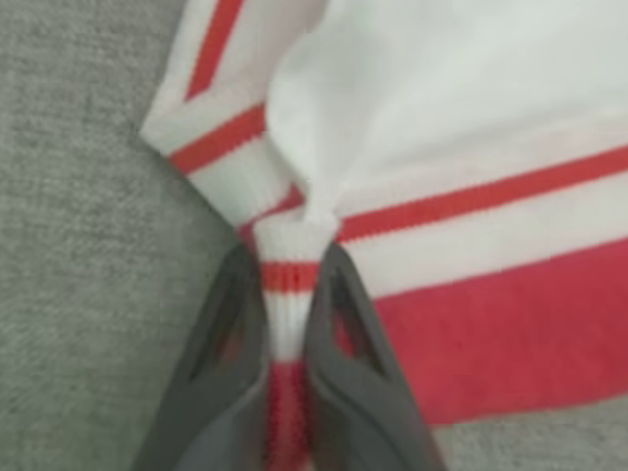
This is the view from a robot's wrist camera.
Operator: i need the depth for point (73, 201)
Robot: Roughly 9.7 cm.
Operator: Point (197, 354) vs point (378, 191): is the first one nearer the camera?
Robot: yes
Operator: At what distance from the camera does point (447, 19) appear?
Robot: 10.7 cm from the camera.
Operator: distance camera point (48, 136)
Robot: Maybe 9.7 cm.
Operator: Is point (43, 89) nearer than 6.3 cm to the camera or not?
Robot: no
